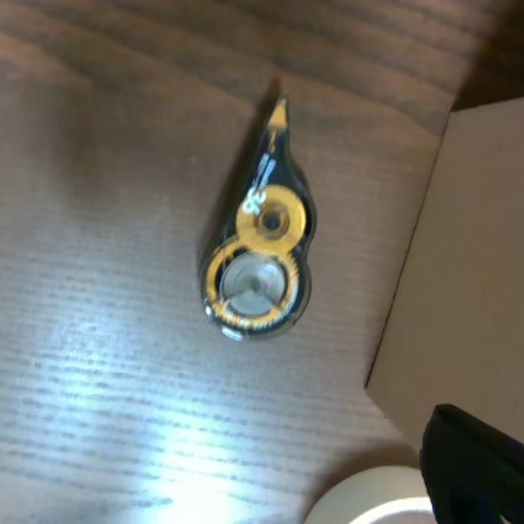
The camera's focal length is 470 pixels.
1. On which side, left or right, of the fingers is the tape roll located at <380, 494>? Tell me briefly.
Should be right.
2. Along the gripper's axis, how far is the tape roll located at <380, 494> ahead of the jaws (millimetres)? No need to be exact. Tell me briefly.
That'd be 79 mm.
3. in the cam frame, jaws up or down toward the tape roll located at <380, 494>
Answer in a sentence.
Go down to aim at the tape roll located at <380, 494>.
